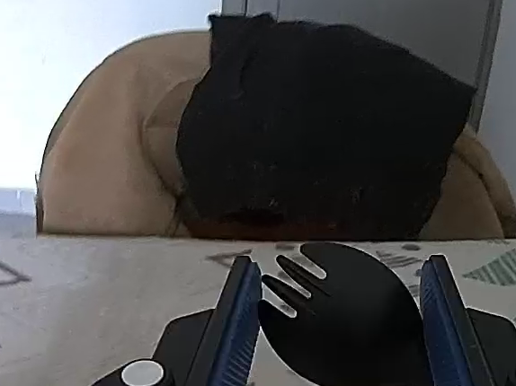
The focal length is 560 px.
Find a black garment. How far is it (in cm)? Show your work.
Pixel: (329, 131)
Edges: (185, 109), (451, 148)
Span in pixels = √((451 − 185)² + (148 − 109)²) = 269 px
Real span ≈ 27.5 cm
Depth = focal length × real span ÷ span in pixels = 560 × 27.5 ÷ 269 = 57.2 cm
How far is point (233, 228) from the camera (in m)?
0.54
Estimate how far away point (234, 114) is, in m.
0.53
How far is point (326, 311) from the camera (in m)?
0.11
